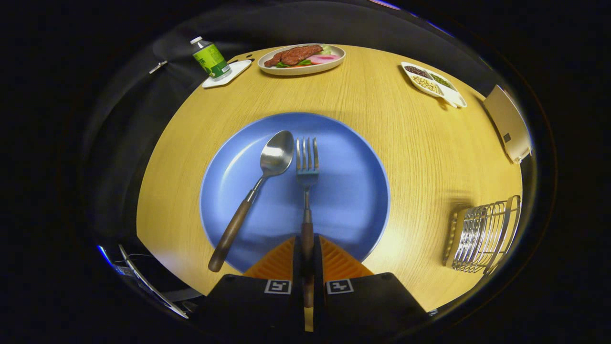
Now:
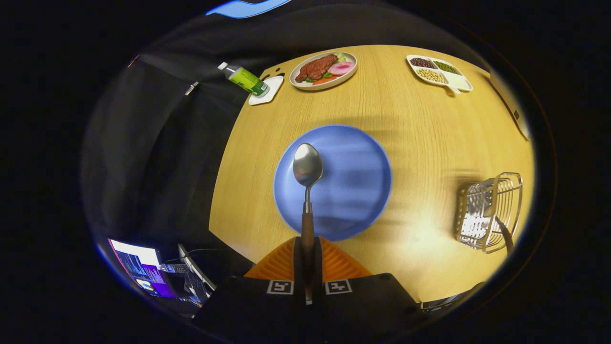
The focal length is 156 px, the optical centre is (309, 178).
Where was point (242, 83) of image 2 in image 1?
[204, 60]
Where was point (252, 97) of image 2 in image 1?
[208, 79]
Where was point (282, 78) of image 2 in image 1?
[250, 62]
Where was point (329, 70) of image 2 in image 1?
[308, 59]
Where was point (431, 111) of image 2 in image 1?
[424, 120]
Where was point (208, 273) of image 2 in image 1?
[154, 281]
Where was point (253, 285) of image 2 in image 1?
on the gripper
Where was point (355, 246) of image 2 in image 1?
hidden
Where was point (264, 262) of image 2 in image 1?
on the gripper
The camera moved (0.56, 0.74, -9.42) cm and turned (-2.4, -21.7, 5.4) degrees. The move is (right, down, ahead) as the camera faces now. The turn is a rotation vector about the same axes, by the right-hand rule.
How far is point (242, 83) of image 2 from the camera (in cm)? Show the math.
Match in image 1: (204, 60)
Lens distortion: too large to triangulate
Depth ≈ 37.6 cm
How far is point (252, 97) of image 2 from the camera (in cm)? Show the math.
Match in image 1: (208, 79)
Lens distortion: too large to triangulate
Depth ≈ 48.4 cm
